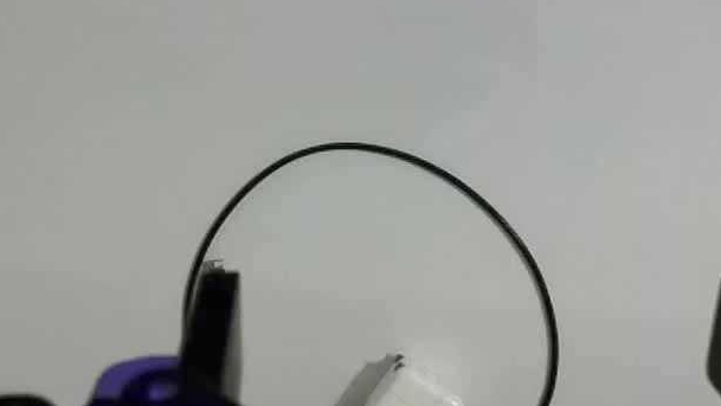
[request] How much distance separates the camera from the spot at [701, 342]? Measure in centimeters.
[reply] 51.0 cm
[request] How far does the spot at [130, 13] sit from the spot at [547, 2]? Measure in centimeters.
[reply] 23.2 cm
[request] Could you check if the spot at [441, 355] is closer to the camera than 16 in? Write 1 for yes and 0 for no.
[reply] 0
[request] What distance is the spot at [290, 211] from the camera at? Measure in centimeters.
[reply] 50.7 cm
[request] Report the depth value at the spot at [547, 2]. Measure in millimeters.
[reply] 480 mm
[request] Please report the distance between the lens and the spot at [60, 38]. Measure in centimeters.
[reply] 49.4 cm
